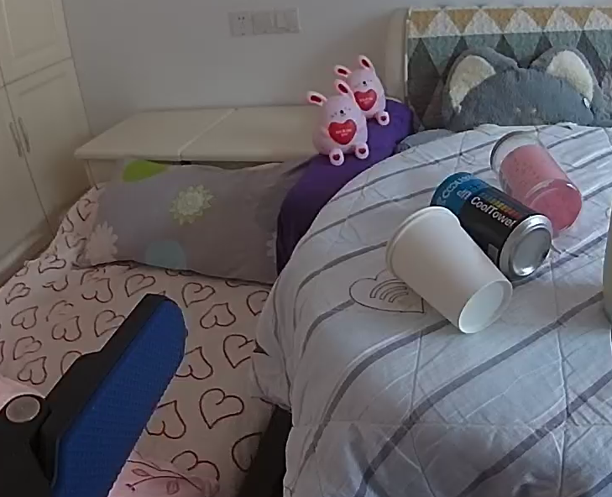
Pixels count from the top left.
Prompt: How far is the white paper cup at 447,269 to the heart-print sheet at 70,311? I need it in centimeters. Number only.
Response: 111.2

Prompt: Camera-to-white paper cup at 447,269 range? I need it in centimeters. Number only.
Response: 38.5

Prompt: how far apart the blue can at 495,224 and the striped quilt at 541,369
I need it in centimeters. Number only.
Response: 13.6

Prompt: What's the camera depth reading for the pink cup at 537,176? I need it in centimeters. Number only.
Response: 46.2

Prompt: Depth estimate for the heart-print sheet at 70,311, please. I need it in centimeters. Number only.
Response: 122.6

